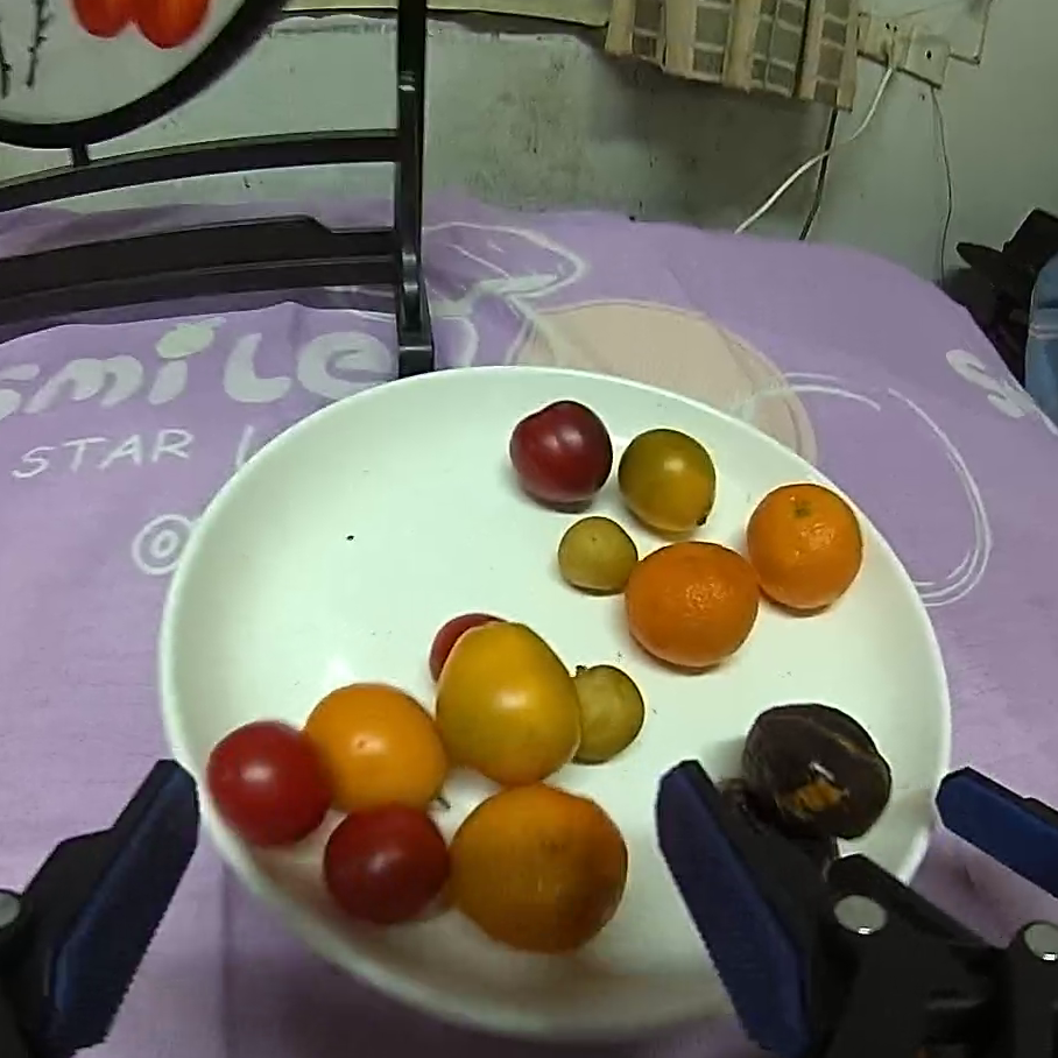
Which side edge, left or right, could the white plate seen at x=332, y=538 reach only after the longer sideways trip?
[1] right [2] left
[1]
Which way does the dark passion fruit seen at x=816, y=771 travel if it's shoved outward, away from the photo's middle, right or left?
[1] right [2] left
[1]
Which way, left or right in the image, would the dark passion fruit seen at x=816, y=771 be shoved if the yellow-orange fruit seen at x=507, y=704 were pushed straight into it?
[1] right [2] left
[1]
